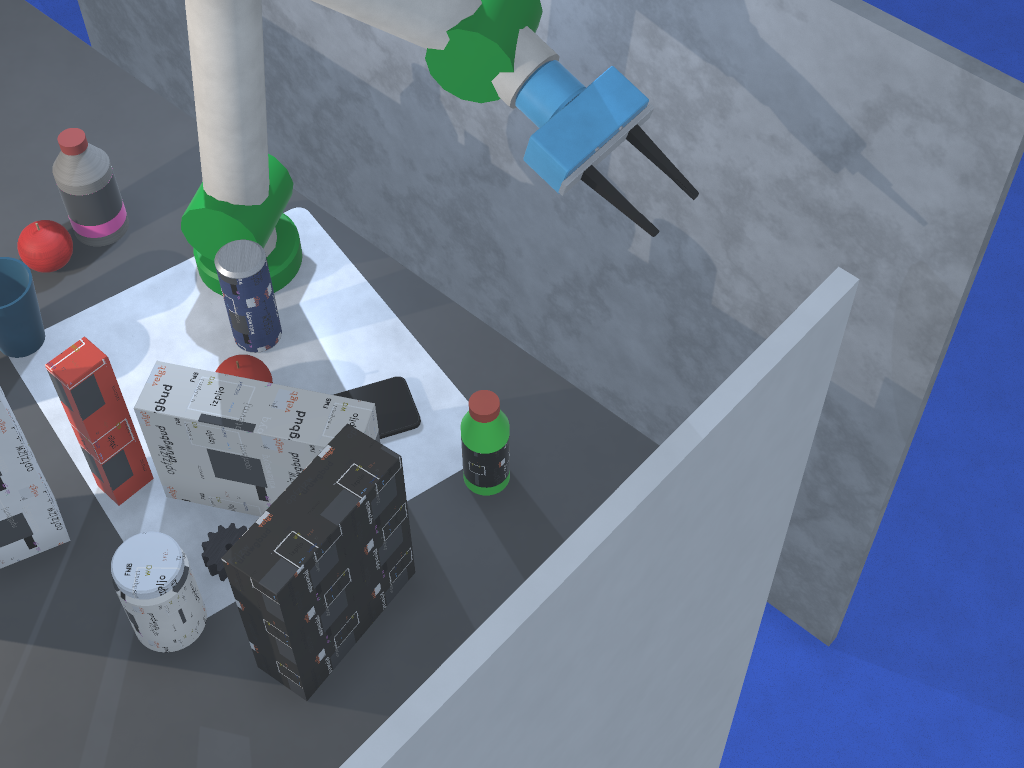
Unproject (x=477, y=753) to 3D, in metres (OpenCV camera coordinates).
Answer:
(-0.025, 0.272, 1.078)

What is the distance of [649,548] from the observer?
113.0 cm

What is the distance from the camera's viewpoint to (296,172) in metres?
2.404

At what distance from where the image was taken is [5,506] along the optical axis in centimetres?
138.3

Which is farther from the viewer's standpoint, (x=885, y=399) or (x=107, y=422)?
(x=885, y=399)

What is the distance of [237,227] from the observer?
1559mm

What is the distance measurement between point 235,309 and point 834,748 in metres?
1.095

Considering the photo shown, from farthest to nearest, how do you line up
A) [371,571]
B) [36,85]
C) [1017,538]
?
[1017,538] > [36,85] > [371,571]

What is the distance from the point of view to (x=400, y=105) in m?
2.045

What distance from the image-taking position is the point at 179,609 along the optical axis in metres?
1.341

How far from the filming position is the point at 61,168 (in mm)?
1620

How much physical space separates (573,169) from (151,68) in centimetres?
137.3

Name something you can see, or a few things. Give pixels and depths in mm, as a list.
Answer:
- bottle (89, 190): 1630 mm
- box (323, 560): 1243 mm

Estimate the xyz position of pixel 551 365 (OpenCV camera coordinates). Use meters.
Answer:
(0.060, -0.028, 2.216)

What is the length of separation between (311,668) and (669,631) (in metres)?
0.328

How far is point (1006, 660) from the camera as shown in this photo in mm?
2155

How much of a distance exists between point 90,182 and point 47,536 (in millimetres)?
414

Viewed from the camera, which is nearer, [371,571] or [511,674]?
[511,674]
